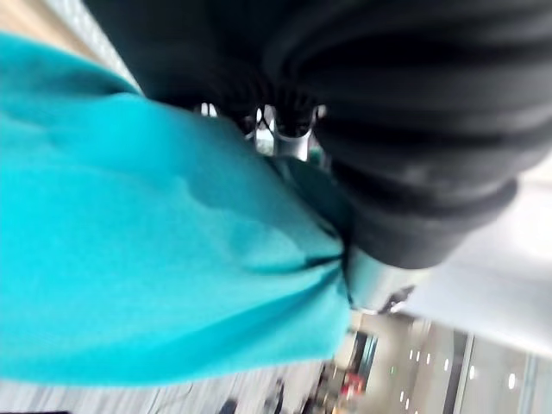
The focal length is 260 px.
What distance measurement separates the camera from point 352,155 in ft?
0.196

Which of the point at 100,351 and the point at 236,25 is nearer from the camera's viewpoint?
the point at 236,25

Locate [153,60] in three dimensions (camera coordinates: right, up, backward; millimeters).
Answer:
(-34, 40, -68)

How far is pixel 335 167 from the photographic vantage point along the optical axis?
0.223ft

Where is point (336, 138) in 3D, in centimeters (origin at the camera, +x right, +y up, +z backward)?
(1.3, 1.8, -6.2)

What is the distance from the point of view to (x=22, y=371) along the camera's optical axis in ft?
0.253

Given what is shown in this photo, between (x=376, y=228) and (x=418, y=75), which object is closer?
(x=418, y=75)

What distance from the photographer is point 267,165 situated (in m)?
0.083

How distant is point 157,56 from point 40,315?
0.077 m

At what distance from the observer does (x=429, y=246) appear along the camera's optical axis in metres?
0.069

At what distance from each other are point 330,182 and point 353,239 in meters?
0.018

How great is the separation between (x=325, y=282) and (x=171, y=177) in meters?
0.057

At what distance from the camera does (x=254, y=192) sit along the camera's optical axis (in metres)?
0.078

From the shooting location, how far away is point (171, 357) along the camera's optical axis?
0.087m

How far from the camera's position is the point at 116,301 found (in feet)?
0.252

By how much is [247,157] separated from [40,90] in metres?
0.070

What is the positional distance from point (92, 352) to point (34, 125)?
0.073 meters

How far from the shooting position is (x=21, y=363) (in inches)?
2.96

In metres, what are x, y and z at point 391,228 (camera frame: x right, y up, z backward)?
(0.027, -0.003, -0.064)

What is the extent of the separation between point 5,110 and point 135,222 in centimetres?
5.3

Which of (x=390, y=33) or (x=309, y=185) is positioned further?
(x=309, y=185)
